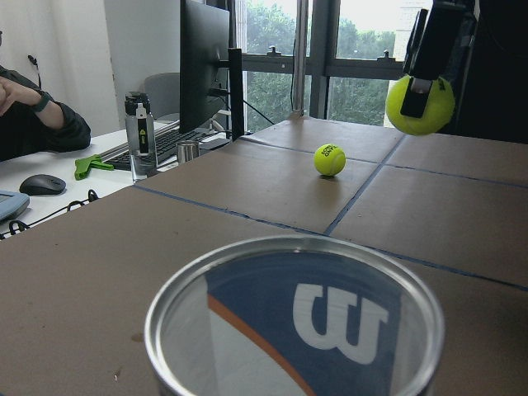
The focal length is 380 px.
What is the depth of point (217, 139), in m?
1.409
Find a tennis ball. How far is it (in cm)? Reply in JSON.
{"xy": [328, 157], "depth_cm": 78.3}
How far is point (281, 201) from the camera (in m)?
0.694
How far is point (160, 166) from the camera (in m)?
1.026
